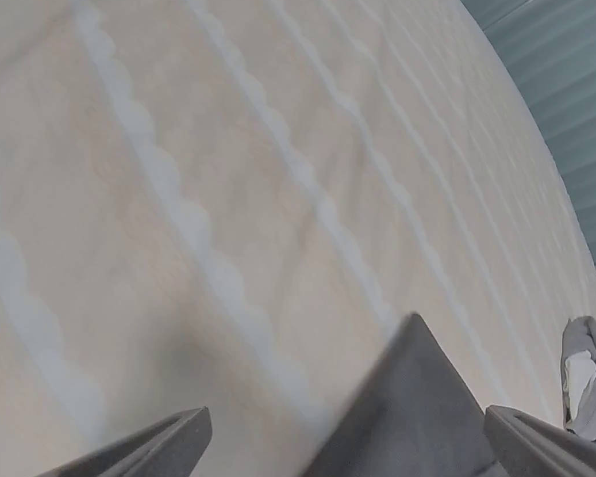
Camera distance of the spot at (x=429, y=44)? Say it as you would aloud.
three hundred eighty-nine millimetres
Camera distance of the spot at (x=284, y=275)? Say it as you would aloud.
one hundred fifty-one millimetres
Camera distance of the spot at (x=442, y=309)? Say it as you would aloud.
two hundred eight millimetres
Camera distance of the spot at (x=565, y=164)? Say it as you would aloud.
one thousand sixty-one millimetres
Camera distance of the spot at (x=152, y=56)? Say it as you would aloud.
one hundred fifty-one millimetres
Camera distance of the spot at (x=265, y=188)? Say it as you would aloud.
one hundred sixty-three millimetres
